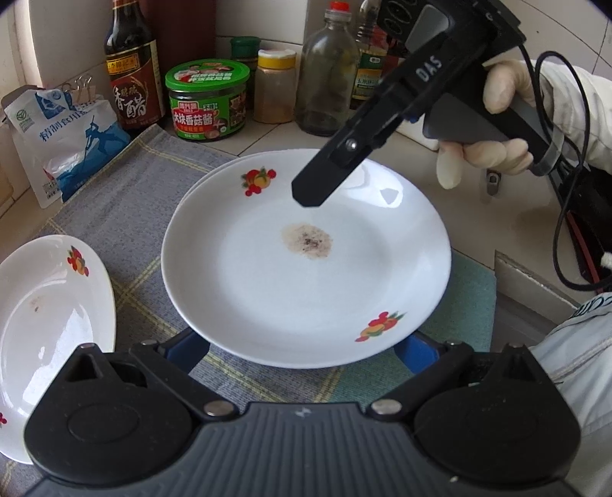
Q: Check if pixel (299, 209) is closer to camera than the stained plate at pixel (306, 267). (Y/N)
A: N
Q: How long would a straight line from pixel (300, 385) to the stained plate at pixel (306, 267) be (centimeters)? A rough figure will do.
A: From pixel (300, 385) to the stained plate at pixel (306, 267) it is 8 centimetres.
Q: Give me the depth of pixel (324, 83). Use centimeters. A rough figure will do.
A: The z-distance from the camera to pixel (324, 83) is 28 centimetres.
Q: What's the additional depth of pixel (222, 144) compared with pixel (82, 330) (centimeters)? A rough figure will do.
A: The depth offset of pixel (222, 144) relative to pixel (82, 330) is 16 centimetres.
